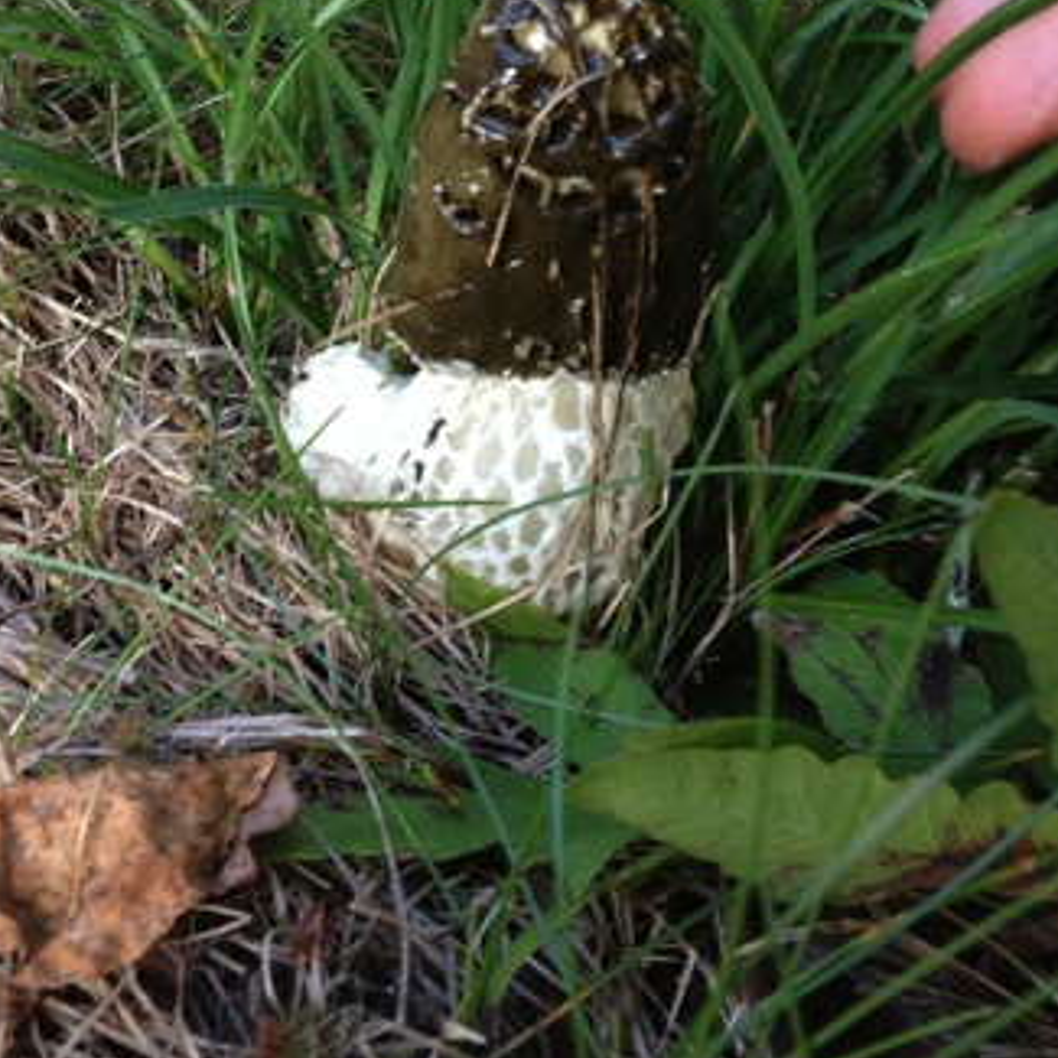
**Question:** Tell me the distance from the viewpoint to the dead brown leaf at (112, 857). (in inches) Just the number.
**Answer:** 15.3

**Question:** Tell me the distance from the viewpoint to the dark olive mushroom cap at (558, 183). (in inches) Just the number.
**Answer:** 16.1

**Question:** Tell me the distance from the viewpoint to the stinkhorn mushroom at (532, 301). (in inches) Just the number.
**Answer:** 16.6

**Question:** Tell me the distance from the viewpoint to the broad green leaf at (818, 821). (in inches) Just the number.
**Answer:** 15.0

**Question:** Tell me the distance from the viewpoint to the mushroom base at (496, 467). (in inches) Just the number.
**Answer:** 17.4

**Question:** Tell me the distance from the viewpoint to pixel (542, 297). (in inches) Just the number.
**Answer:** 16.6

